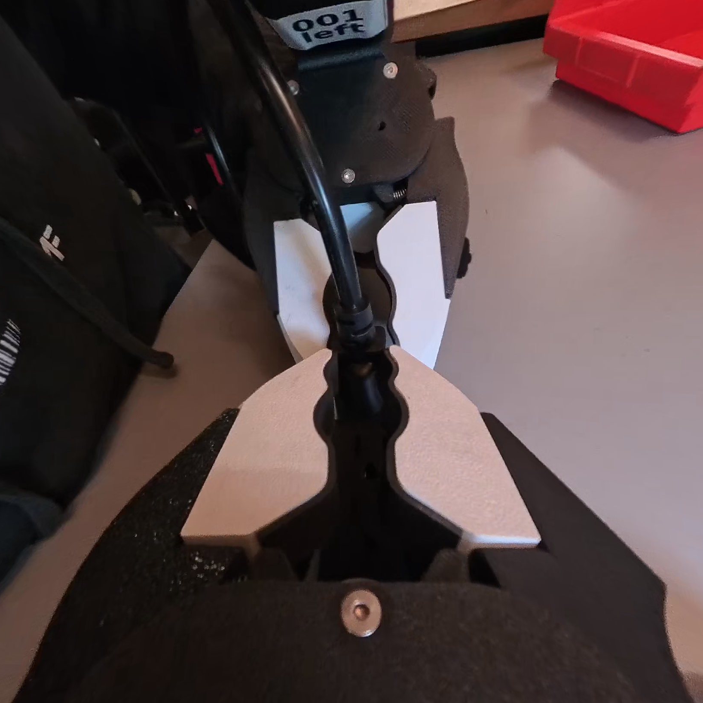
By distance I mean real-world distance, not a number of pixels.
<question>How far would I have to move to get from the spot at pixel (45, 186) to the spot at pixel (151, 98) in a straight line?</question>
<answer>5.9 in</answer>
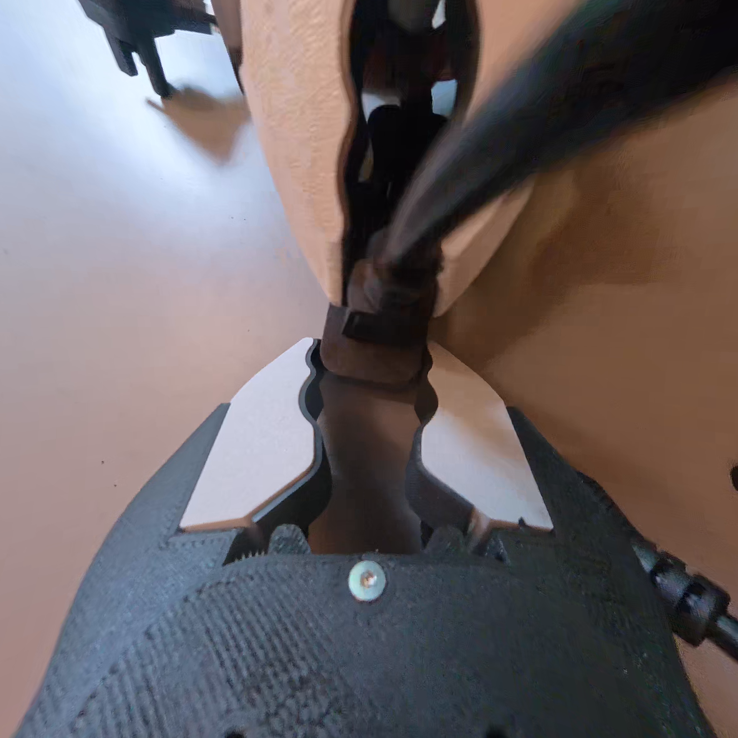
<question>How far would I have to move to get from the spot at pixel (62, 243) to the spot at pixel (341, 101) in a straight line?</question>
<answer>6.7 in</answer>
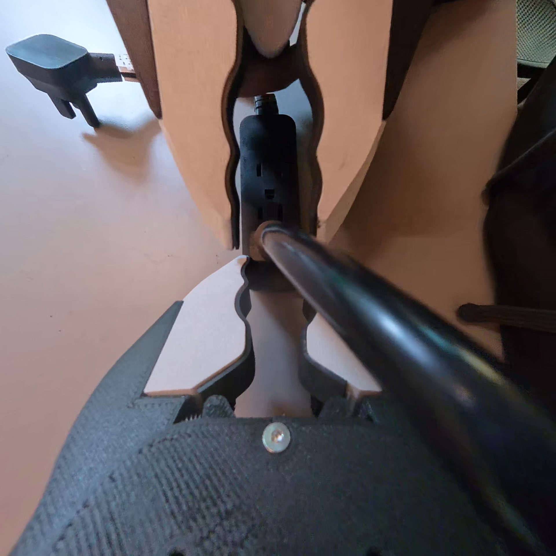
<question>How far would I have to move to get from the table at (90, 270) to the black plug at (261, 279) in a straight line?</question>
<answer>5.0 in</answer>
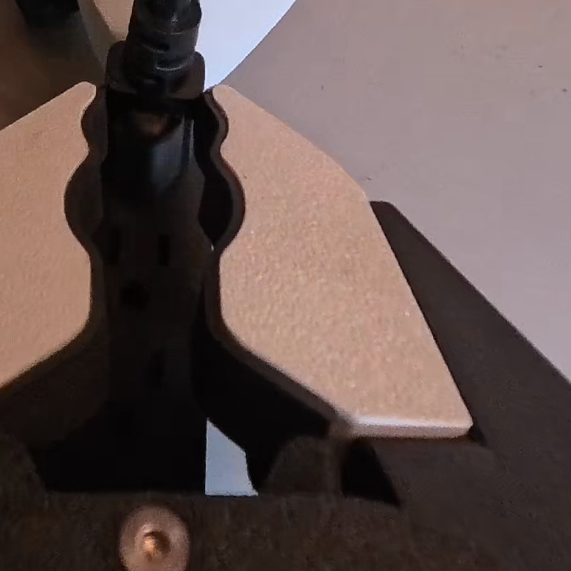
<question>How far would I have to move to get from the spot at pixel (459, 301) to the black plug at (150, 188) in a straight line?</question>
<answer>3.4 in</answer>
